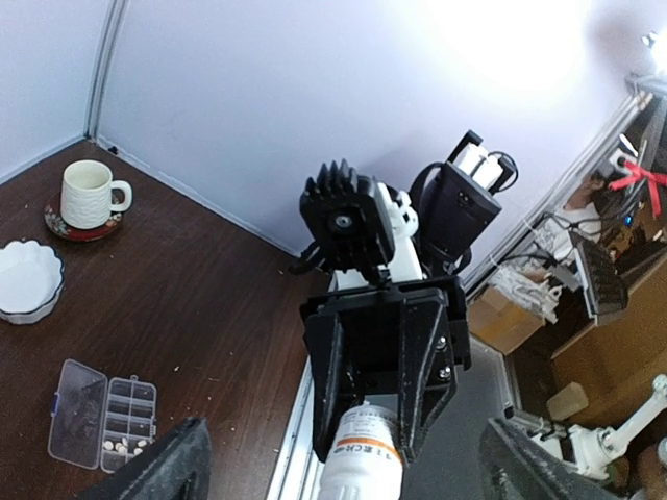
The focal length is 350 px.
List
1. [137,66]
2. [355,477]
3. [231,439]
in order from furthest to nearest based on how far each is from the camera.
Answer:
[137,66] → [231,439] → [355,477]

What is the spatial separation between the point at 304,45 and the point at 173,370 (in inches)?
23.62

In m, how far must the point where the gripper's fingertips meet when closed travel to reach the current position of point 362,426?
0.046

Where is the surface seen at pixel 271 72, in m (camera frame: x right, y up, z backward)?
(-0.141, 0.368, -0.611)

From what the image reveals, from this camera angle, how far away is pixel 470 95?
1.876 feet

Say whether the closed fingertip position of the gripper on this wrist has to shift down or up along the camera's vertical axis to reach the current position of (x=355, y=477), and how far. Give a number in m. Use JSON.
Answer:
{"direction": "down", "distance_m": 0.025}

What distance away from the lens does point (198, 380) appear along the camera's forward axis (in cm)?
45.9

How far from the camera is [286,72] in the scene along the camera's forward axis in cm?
60.7

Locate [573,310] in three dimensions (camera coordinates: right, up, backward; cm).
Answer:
(237.2, -51.7, -306.4)

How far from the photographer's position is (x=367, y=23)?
532 mm

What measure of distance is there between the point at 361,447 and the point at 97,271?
54.6cm

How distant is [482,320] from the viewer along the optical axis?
2.778 ft

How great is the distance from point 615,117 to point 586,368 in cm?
246.1

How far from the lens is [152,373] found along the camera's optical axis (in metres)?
0.427

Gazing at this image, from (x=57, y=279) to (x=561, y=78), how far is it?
910 millimetres

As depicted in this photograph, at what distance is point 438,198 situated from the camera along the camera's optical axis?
0.793 feet

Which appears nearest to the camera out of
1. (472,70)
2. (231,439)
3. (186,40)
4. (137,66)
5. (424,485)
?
(231,439)

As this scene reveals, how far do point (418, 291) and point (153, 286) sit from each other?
1.604ft

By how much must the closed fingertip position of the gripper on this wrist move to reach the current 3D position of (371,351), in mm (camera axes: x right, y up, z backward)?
(16, -2, -115)

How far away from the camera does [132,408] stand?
36.8cm

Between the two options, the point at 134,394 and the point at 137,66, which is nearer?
the point at 134,394

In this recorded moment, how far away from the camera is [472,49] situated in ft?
1.713

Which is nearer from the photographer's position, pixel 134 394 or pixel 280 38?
pixel 134 394

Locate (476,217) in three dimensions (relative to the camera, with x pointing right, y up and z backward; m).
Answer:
(0.095, 0.031, -0.236)

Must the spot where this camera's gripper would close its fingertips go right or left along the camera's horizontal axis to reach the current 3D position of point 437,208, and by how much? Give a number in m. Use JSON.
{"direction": "right", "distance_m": 0.066}

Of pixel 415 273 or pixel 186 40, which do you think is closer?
pixel 415 273

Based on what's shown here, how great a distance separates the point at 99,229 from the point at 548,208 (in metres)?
0.869
